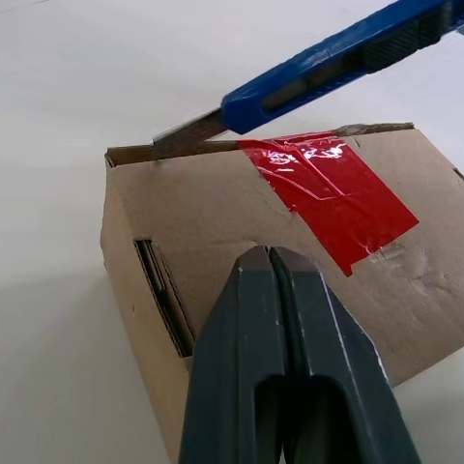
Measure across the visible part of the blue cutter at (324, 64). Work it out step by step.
Real size ≈ 1.3 cm
Endpoints: (314, 45), (336, 88)
Apparent size = √((336 − 314)² + (88 − 45)²) = 48 px
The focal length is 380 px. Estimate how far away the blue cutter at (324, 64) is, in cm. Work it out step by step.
Depth = focal length × real size ÷ apparent size = 380 × 1.3 ÷ 48 = 10.3 cm
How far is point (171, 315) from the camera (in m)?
0.091
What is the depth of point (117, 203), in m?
0.110
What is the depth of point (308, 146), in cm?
14.6
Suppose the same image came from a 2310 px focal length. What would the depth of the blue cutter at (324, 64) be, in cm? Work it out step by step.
Depth = focal length × real size ÷ apparent size = 2310 × 1.3 ÷ 48 = 62.6 cm
